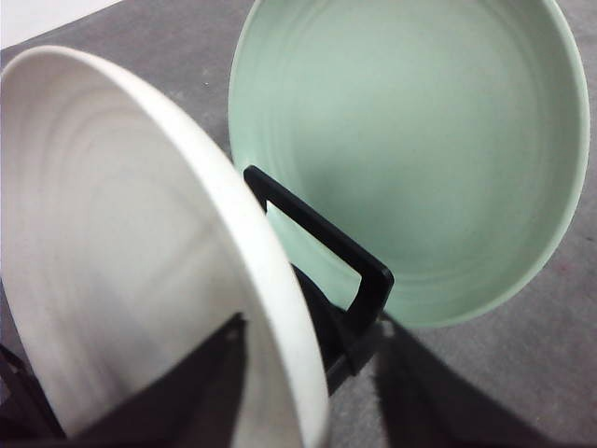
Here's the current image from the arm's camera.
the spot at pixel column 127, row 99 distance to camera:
14 cm
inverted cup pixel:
Not in this picture
